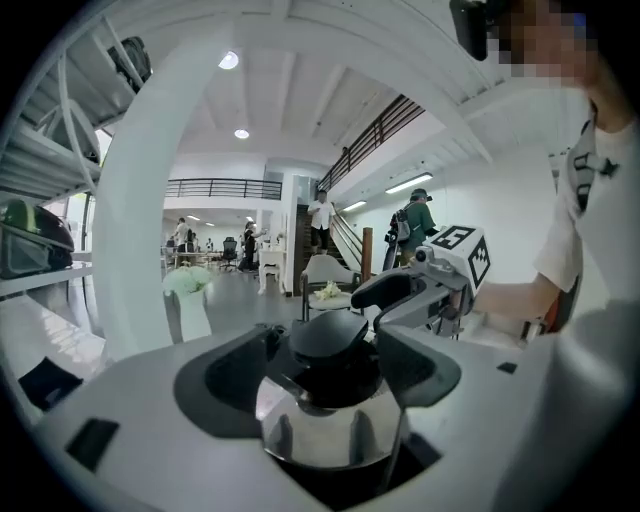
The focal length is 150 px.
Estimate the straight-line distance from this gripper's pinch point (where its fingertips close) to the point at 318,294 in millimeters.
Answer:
1045

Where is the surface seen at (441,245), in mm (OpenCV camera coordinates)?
(165, -13, 182)

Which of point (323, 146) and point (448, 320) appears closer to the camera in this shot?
point (448, 320)

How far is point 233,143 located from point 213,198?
2357 millimetres

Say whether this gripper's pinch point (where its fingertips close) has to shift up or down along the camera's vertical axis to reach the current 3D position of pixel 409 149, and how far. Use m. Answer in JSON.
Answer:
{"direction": "up", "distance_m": 1.632}

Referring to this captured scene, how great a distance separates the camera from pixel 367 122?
14.535 feet

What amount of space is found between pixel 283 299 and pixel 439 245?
8.198 feet

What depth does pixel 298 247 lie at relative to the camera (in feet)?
8.067

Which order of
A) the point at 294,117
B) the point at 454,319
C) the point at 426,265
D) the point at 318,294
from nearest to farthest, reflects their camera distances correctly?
1. the point at 454,319
2. the point at 426,265
3. the point at 318,294
4. the point at 294,117

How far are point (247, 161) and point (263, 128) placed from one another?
1560 mm

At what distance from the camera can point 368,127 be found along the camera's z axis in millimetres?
2848

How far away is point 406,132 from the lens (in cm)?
176.2

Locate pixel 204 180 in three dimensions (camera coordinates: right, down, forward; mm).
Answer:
(-4604, -2851, 4575)

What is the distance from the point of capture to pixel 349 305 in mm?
1065

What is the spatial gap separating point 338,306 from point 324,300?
0.376 ft

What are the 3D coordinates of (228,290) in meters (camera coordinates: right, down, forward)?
(-1.904, 0.721, 2.673)

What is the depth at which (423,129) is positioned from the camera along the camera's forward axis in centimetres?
149.2

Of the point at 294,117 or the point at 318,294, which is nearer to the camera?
the point at 318,294

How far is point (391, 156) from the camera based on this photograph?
2.163 metres

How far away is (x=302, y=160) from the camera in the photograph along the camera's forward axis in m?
5.929

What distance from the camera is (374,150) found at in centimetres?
253.4

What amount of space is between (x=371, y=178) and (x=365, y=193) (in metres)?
1.287

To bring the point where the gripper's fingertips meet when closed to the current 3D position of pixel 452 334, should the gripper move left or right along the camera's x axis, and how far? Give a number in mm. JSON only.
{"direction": "right", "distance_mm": 189}

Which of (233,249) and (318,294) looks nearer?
(318,294)

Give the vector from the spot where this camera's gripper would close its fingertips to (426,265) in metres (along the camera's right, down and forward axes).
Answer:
(0.138, -0.037, 0.082)

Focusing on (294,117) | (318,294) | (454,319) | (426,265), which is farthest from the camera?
(294,117)

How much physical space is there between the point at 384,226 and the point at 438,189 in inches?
70.54
